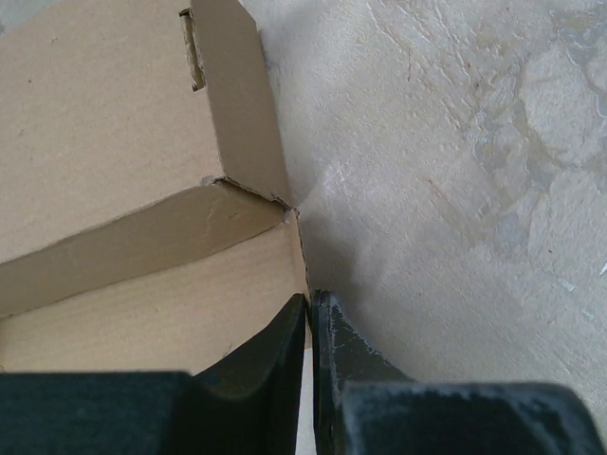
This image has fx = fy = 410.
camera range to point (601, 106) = 13.0cm
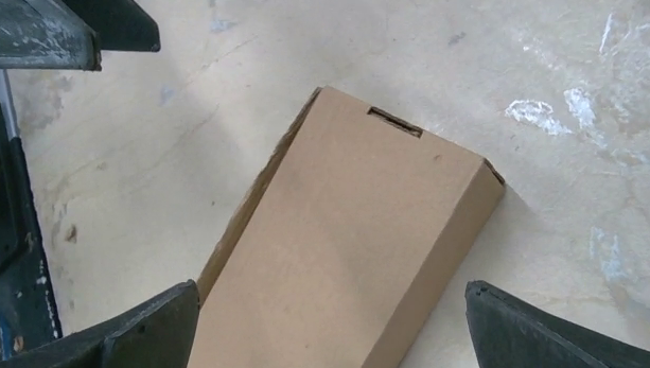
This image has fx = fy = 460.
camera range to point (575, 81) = 22.3cm
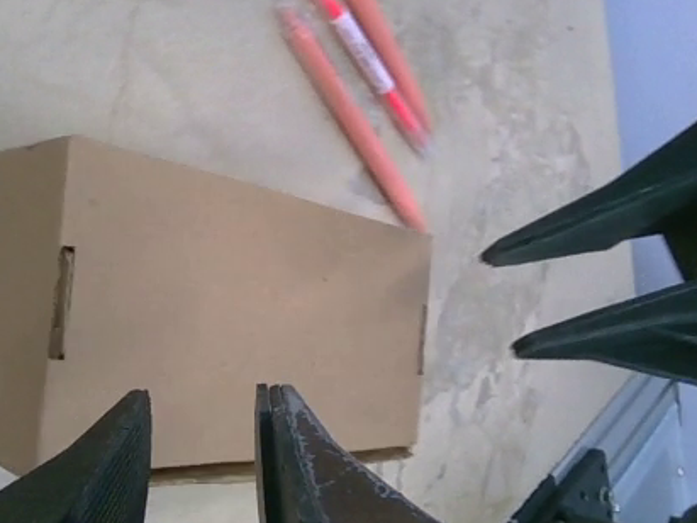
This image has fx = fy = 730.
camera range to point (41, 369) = 18.2cm
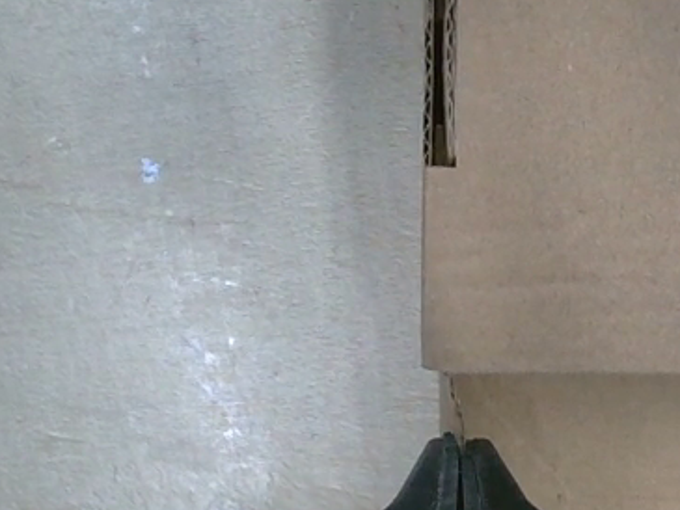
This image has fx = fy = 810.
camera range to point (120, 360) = 18.4cm
